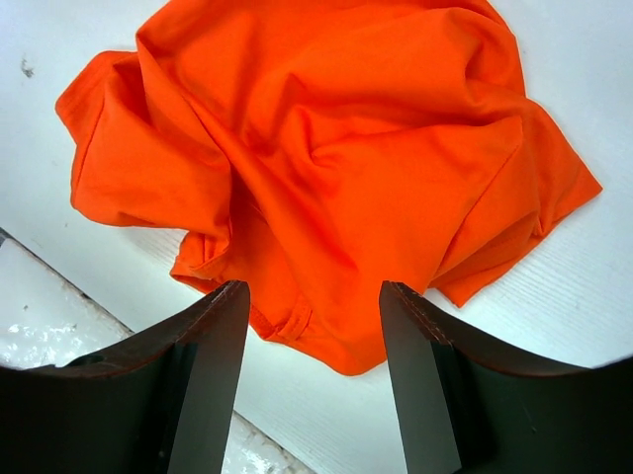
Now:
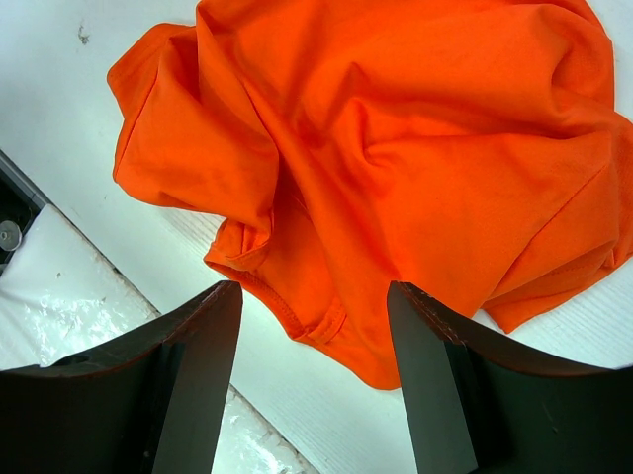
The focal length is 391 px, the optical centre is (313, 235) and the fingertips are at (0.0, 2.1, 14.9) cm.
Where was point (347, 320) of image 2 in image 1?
[313, 315]
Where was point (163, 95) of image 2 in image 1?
[112, 120]
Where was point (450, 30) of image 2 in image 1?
[374, 36]
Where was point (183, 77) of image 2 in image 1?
[130, 101]
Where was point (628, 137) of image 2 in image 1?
[539, 118]
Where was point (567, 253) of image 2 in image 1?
[496, 227]
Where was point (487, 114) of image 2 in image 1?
[415, 109]
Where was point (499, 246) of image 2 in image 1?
[438, 227]
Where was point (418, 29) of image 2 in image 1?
[346, 37]
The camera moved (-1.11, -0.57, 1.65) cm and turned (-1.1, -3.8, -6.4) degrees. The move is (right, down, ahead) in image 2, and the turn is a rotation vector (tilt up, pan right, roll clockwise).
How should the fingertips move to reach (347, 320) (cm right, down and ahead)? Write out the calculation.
Match in image 1: (313, 315)
Lens distortion: small
Without the rotation = (313, 315) rotated by (1.1, 3.8, 6.4) degrees = (330, 308)
Shift in x = 330 - 347 = -17 px
Pixels from centre = 330 - 313 = 17 px
Depth = (focal length * move right - pixels from centre * move ahead) / shift = (391 * (-1.11) - 17 * 1.65) / (-17) = (-434.01 - 28.05) / (-17) = -462.06 / (-17) = 27.2 cm
Right of the camera = (x - centre x) * depth / focal length = (347 - 313) * 27.2 / 391 = 2.4 cm
Down from the camera = (y - centre y) * depth / focal length = (320 - 235) * 27.2 / 391 = 5.9 cm
Offset = (right, down, depth) - fingertips = (2.4, 5.9, 27.2) - (0.0, 2.1, 14.9) = (2.4, 3.8, 12.3) cm
Would the fingertips close on that exact spot? no
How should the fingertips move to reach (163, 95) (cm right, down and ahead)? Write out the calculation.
Match in image 1: (112, 120)
Lens distortion: small
Without the rotation = (112, 120) rotated by (1.1, 3.8, 6.4) degrees = (157, 96)
Shift in x = 157 - 163 = -6 px, too small to triangulate
Depth ≈ 24.6 cm
Right of the camera = (x - centre x) * depth / focal length = (163 - 313) * 24.6 / 391 = -9.4 cm
Down from the camera = (y - centre y) * depth / focal length = (95 - 235) * 24.6 / 391 = -8.8 cm
Offset = (right, down, depth) - fingertips = (-9.4, -8.8, 24.6) - (0.0, 2.1, 14.9) = (-9.4, -10.9, 9.7) cm
Would the fingertips close on that exact spot? no
